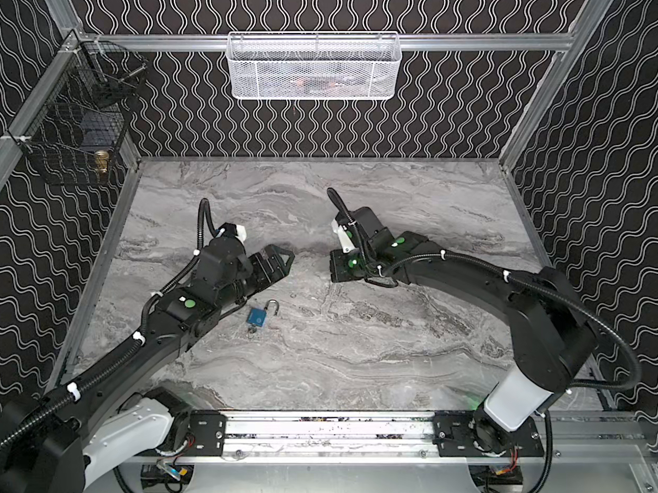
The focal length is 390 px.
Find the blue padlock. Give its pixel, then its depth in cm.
(257, 317), 90.2 cm
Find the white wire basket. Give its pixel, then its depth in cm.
(364, 69), 95.8 cm
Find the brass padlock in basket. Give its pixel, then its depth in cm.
(102, 156), 82.2 cm
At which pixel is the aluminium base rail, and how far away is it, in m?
(218, 437), 0.752 m
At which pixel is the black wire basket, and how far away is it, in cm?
(75, 135), 94.5 cm
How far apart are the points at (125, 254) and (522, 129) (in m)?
1.16
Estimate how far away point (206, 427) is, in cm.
76.2
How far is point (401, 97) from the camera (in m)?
1.10
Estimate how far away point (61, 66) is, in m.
0.86
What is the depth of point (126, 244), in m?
1.03
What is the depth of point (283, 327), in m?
0.90
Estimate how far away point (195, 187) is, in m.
1.16
